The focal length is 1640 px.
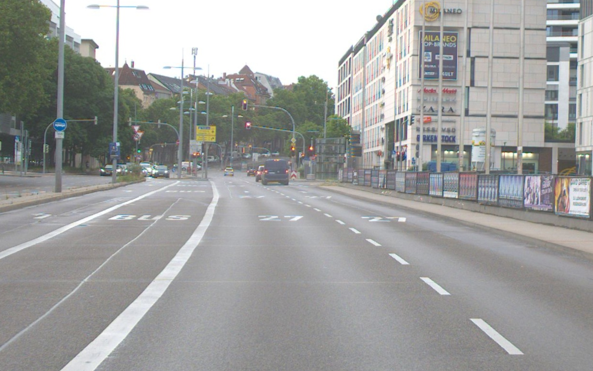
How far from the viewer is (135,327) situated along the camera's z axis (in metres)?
15.1

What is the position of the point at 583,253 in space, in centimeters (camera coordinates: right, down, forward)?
(495, 116, 2828)

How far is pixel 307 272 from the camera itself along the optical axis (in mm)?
22420

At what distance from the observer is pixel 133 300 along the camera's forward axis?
1785 cm

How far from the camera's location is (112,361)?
41.8 ft

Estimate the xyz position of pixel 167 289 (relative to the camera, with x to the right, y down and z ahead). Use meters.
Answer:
(-1.51, 1.21, 19.34)

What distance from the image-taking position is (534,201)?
1711 inches

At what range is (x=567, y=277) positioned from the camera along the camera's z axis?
858 inches

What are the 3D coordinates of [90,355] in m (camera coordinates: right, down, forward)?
(-1.62, 1.33, 13.04)

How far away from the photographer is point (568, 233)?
3301cm

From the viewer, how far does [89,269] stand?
23.0 metres

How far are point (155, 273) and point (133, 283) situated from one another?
73.9 inches

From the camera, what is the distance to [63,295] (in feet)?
61.3
